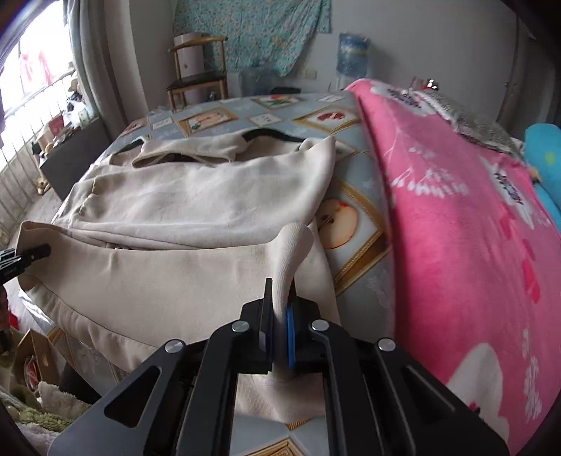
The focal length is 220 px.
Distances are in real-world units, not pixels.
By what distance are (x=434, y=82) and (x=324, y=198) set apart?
3.267 feet

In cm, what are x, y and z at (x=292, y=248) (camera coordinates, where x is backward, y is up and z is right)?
(-11.5, -0.8, 0.8)

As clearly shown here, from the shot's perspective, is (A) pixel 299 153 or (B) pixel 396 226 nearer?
(B) pixel 396 226

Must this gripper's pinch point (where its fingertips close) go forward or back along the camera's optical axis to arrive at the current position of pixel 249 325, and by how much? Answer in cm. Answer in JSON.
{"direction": "back", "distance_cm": 5.1}

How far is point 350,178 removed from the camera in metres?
0.27

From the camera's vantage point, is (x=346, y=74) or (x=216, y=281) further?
(x=346, y=74)

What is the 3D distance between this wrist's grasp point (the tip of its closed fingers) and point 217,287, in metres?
0.06

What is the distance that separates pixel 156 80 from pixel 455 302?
6.762 feet

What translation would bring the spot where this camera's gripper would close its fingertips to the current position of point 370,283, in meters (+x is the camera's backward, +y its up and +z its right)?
(-0.049, -0.010, 0.081)

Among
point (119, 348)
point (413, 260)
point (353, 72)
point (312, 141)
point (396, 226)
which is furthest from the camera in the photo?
point (353, 72)

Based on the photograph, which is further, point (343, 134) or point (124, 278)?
point (343, 134)

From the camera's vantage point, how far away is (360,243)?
8.08 inches

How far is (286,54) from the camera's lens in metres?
1.36

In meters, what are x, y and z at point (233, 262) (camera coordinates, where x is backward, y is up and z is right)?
(-0.172, -0.024, -0.037)

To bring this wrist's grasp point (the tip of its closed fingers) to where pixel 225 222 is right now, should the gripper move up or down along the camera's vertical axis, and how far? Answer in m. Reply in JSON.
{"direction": "up", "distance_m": 0.047}

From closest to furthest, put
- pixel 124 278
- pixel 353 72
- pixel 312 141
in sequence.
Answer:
pixel 124 278 < pixel 312 141 < pixel 353 72

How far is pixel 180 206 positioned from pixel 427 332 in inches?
12.18

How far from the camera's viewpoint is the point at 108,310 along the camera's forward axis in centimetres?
14.6

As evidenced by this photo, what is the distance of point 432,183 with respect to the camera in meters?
0.25

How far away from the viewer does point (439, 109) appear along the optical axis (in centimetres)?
45.5

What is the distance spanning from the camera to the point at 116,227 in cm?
21.9

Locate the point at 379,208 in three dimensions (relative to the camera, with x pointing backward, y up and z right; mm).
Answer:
(-235, 28, 120)

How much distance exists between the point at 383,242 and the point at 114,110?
1.92 meters

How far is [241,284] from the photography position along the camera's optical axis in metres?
0.16

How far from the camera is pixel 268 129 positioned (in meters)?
0.34

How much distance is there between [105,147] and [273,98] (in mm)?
1394

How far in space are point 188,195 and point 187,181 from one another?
31 millimetres
